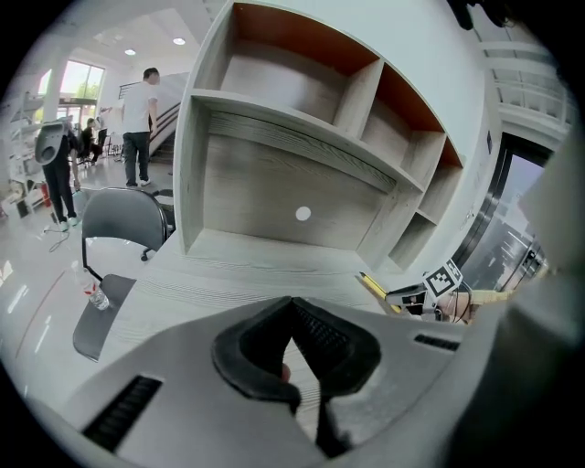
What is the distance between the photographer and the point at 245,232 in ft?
1.426

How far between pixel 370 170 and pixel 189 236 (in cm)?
54.5

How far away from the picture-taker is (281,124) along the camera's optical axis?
0.875 feet

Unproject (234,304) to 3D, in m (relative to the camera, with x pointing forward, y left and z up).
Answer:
(0.232, 0.108, -0.137)

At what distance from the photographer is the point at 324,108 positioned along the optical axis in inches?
11.33

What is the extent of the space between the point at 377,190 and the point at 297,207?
298mm

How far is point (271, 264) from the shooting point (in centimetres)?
36.0

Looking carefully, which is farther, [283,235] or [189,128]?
[283,235]

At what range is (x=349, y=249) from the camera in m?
0.574

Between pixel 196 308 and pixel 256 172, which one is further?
pixel 256 172

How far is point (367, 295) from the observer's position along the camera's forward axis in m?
0.357

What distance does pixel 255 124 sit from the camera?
267 mm

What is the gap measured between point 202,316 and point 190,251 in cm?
17.5

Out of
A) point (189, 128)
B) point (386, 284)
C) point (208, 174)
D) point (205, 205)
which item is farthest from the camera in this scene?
point (386, 284)

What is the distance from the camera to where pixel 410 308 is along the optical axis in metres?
0.268

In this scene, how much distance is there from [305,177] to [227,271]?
324 millimetres

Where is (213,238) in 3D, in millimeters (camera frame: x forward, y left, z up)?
(371, 229, -16)
